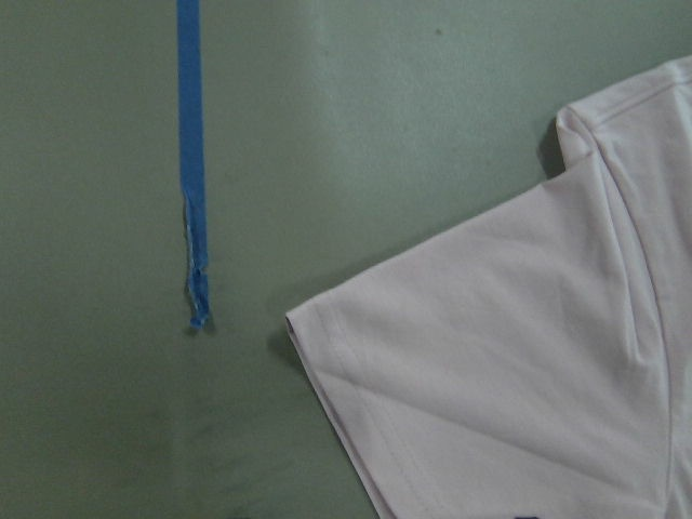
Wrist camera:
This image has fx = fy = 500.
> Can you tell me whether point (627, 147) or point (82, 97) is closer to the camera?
point (82, 97)
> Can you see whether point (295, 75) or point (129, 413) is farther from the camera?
point (295, 75)
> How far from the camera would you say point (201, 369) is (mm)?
197
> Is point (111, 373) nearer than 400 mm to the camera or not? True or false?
True.
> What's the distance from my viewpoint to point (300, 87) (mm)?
233
